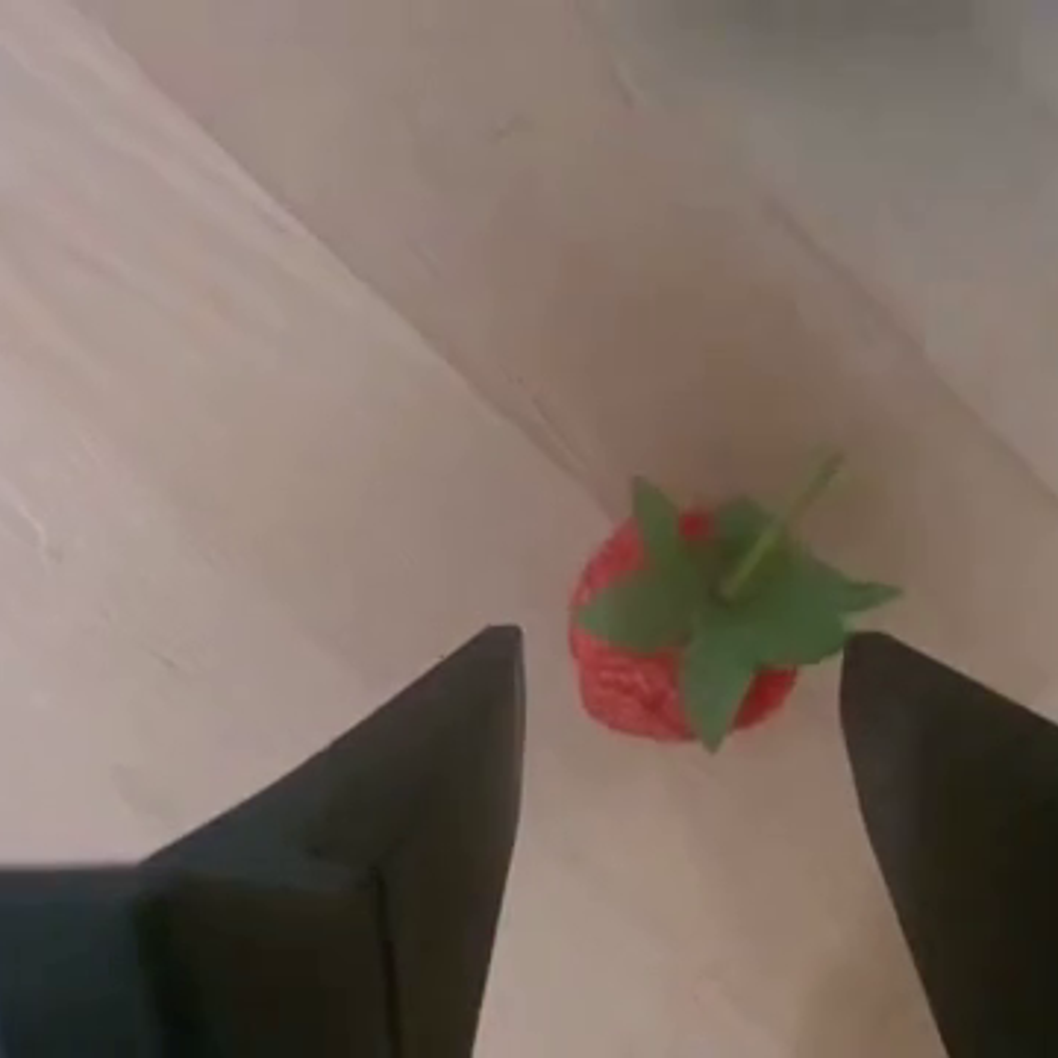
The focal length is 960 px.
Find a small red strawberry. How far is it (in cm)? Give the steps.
Pixel: (709, 606)
Edges: (571, 625), (893, 590)
Apparent size = √((893 − 571)² + (625 − 590)²) = 324 px
Real size ≈ 4.9 cm
Distance from the camera = focal length × real size ÷ apparent size = 960 × 4.9 ÷ 324 = 14.5 cm
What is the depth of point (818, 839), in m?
0.158
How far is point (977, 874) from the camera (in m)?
0.081
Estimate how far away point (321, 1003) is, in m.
0.047
